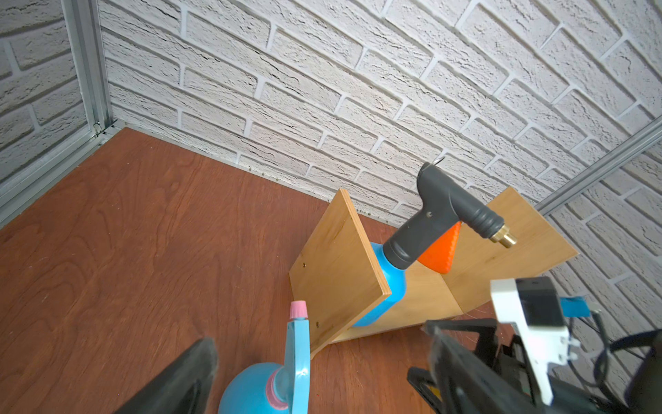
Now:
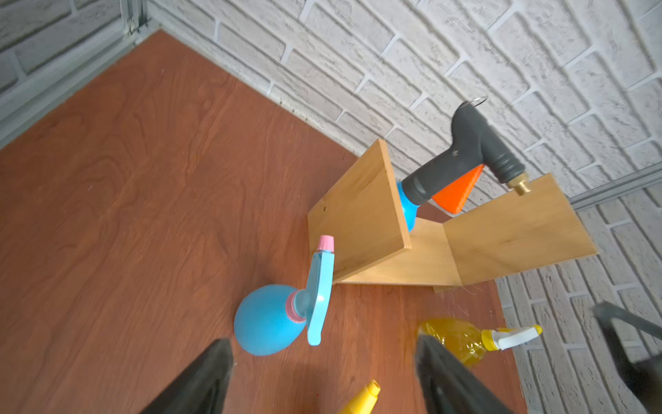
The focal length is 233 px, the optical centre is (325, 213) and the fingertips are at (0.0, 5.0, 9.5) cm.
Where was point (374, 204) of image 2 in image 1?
[347, 253]
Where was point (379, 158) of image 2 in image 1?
[343, 207]
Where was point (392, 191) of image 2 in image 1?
[362, 238]
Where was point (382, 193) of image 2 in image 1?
[352, 240]
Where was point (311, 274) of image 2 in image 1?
[287, 348]
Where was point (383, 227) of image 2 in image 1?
[359, 276]
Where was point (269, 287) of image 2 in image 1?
[250, 370]
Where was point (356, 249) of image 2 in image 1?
[339, 303]
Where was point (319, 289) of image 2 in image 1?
[296, 365]
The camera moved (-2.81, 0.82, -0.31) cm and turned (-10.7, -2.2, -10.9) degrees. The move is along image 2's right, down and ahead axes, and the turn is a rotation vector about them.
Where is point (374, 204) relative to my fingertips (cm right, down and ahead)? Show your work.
Same point in image 1: (347, 253)
Lens distortion: small
Without the rotation = (347, 253) rotated by (10.7, 2.2, 10.9) degrees = (352, 214)
Disparity in x = 352 − 374 = -22 px
Pixels from centre = 352 − 325 = 27 px
Depth = (focal length × move right − pixels from centre × move ahead) / disparity = (233 × (-2.81) − 27 × (-0.31)) / (-22) = (-654.73 − (-8.37)) / (-22) = -646.36 / (-22) = 29.4 cm
Right of the camera = (x − centre x) × depth / focal length = (374 − 325) × 29.4 / 233 = 6.2 cm
Down from the camera = (y − centre y) × depth / focal length = (204 − 213) × 29.4 / 233 = -1.1 cm
From the fingertips = (right, down, depth) − fingertips = (6.2, -1.1, 29.4) − (0.0, 5.0, 9.5) = (6.2, -6.1, 19.9) cm
Would the fingertips close on that exact spot? no
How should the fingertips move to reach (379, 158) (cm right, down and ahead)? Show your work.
Same point in image 1: (343, 207)
Lens distortion: small
Without the rotation = (343, 207) rotated by (10.7, 2.2, 10.9) degrees = (358, 167)
Disparity in x = 358 − 379 = -21 px
Pixels from centre = 358 − 325 = 33 px
Depth = (focal length × move right − pixels from centre × move ahead) / disparity = (233 × (-2.81) − 33 × (-0.31)) / (-21) = (-654.73 − (-10.23)) / (-21) = -644.5 / (-21) = 30.7 cm
Right of the camera ≈ 7.0 cm
Down from the camera ≈ -6.8 cm
From the fingertips = (right, down, depth) − fingertips = (7.0, -6.8, 30.7) − (0.0, 5.0, 9.5) = (7.0, -11.8, 21.2) cm
Would the fingertips close on that exact spot? no
